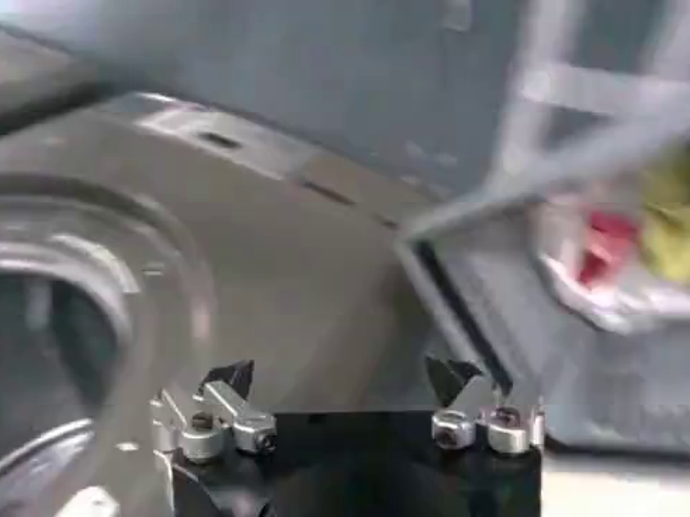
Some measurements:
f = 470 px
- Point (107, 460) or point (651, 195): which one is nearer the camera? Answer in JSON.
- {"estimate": "point (107, 460)"}
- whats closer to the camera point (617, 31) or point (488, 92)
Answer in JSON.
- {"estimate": "point (617, 31)"}
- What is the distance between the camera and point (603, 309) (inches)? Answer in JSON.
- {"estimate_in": 20.0}
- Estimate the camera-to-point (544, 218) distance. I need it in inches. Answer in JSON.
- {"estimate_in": 20.1}
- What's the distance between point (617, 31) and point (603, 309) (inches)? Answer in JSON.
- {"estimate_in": 11.0}
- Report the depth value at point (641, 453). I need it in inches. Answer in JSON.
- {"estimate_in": 17.3}
